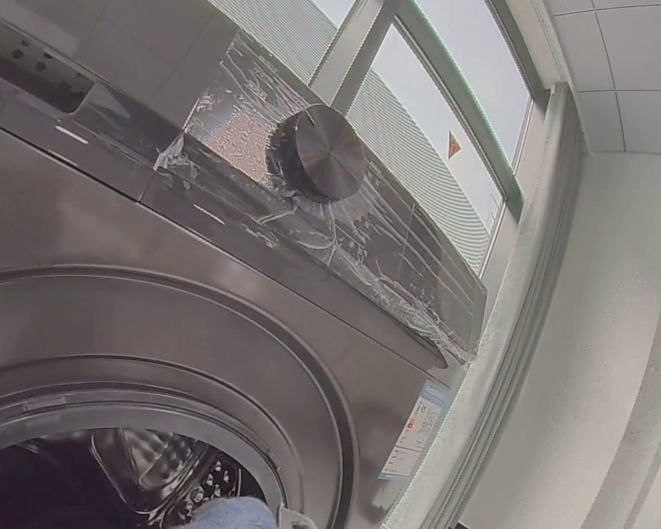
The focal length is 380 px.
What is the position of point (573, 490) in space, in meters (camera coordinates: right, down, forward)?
(1.472, 1.231, 1.805)

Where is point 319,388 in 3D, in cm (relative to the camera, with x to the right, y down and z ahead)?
(-0.7, 9.0, 26.7)

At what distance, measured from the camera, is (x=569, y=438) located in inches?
76.99

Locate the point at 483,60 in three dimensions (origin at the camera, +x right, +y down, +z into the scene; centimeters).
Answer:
(84.2, -109.7, 190.2)

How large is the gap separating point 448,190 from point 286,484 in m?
1.736

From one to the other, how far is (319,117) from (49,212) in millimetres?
155

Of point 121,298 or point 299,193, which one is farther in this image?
point 299,193

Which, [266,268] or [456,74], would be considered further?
[456,74]

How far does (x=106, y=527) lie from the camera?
0.329 m

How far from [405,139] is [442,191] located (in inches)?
14.40

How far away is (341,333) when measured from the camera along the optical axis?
26.9 cm

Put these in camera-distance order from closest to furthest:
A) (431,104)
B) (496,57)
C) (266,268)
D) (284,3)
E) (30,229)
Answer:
(30,229) → (266,268) → (284,3) → (431,104) → (496,57)

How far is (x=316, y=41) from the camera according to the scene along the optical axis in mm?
1214

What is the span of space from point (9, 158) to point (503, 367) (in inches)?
84.53

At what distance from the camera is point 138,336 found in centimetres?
18.0

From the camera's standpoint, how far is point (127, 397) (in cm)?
17.5

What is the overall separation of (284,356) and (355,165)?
0.431 feet

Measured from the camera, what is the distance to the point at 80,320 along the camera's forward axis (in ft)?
0.519

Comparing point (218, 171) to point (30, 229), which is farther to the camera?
point (218, 171)

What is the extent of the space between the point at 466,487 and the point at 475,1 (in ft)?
8.688

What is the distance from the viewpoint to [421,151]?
1.608 m

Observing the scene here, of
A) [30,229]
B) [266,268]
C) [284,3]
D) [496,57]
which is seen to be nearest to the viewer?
[30,229]

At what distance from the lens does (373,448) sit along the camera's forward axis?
0.322 m
